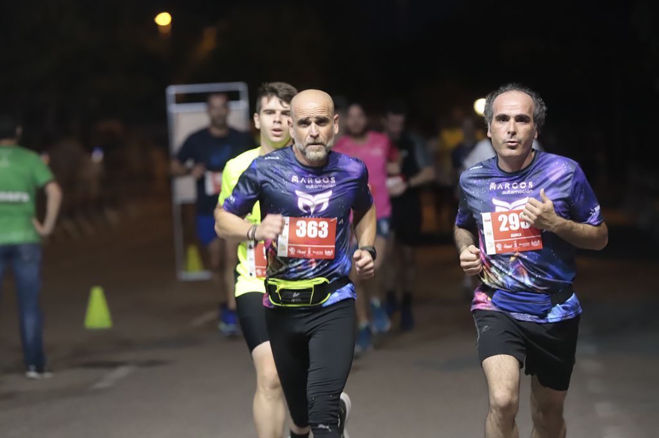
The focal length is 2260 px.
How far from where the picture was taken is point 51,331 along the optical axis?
22.7 meters

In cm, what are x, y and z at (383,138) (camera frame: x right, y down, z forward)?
(48, -72, 2032)

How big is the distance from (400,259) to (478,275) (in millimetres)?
11053

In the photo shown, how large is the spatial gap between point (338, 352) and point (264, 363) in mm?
1348

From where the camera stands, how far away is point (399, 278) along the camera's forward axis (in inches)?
962

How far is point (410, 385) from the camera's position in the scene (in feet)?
55.1

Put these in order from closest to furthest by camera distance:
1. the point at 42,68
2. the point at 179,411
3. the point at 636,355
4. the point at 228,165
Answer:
the point at 228,165 → the point at 179,411 → the point at 636,355 → the point at 42,68

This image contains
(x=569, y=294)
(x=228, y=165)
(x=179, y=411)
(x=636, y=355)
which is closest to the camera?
(x=569, y=294)

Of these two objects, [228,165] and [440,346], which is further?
[440,346]

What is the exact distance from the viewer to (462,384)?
16.8 m

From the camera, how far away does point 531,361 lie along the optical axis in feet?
34.6

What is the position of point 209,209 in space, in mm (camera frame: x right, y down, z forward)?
(-1182, -95, 22234)

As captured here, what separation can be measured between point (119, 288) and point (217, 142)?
7.94 metres

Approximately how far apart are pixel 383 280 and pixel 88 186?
2682cm

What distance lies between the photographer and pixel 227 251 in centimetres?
1899

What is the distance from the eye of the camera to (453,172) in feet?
85.3

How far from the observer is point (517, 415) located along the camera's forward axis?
1464cm

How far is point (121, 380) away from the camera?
1778cm

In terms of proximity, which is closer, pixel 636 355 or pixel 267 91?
pixel 267 91

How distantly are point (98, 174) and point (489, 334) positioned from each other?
41.5 metres

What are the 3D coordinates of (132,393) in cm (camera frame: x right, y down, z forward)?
(-146, 129, 1673)

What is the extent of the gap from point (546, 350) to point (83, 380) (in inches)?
316

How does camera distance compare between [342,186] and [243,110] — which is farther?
[243,110]
